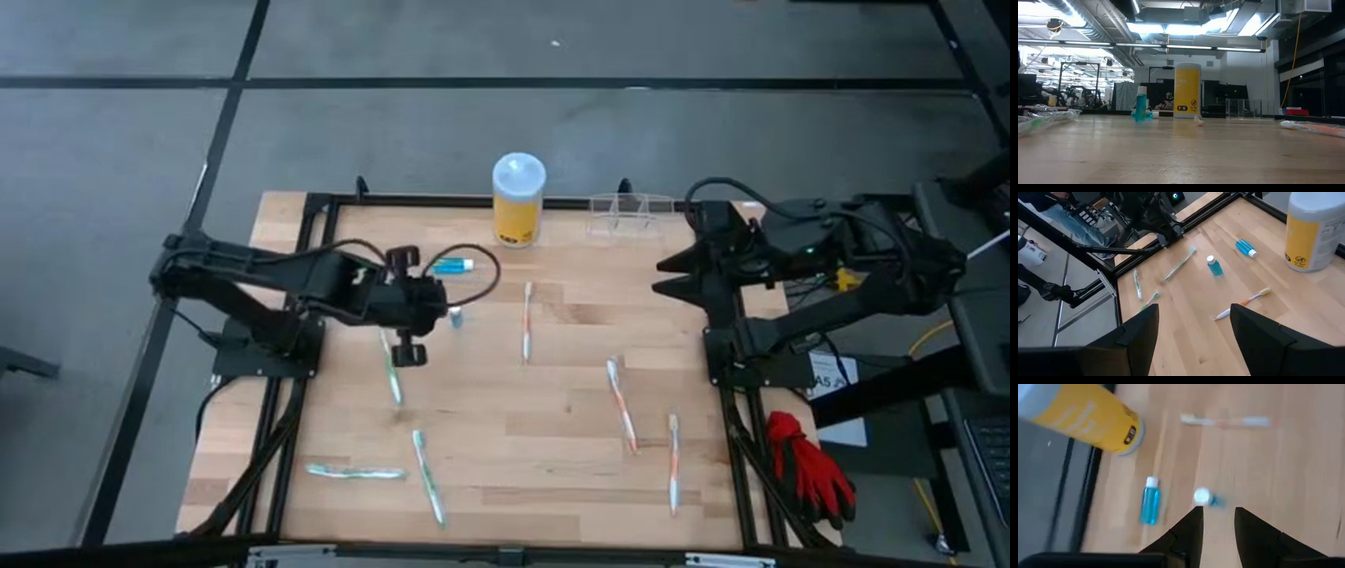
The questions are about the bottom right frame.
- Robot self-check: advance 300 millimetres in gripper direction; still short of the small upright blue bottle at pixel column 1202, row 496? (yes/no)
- No
